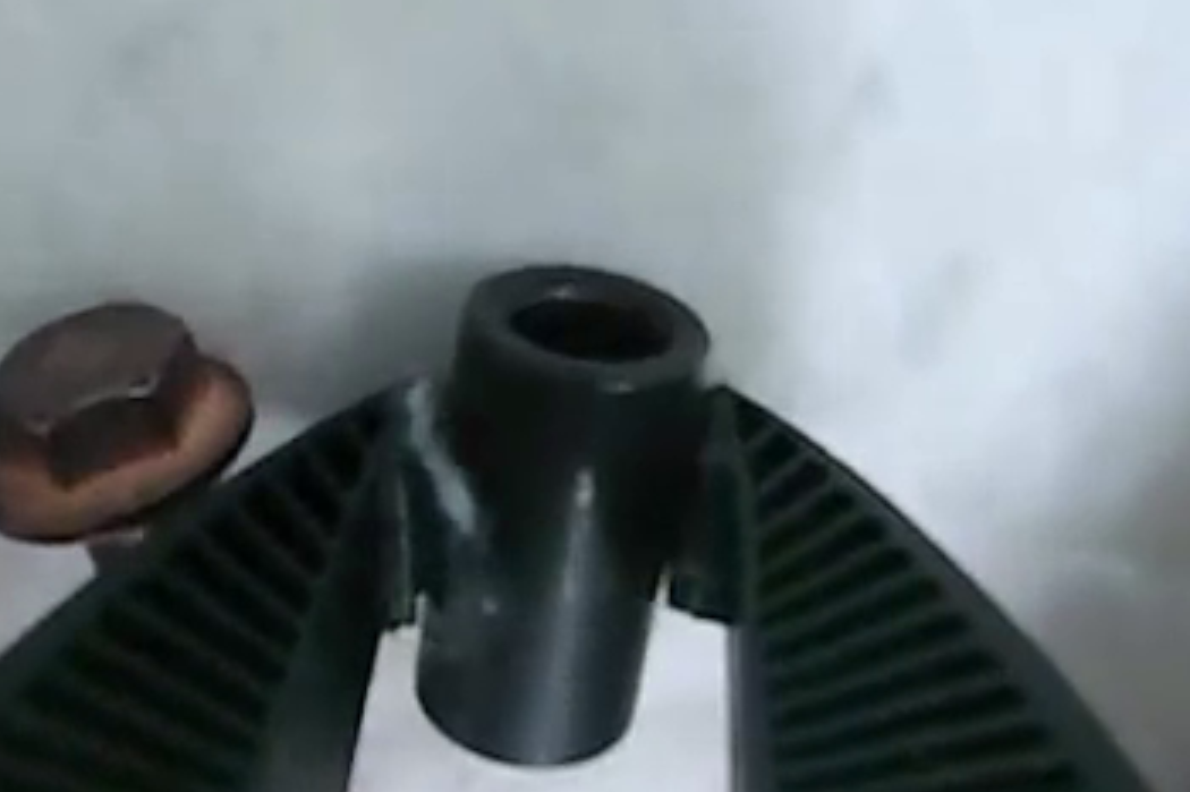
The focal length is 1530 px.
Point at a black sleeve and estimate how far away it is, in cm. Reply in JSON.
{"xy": [559, 552], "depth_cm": 10.3}
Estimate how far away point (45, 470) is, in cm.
10.2
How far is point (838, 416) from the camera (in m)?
0.115
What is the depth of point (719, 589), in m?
0.104
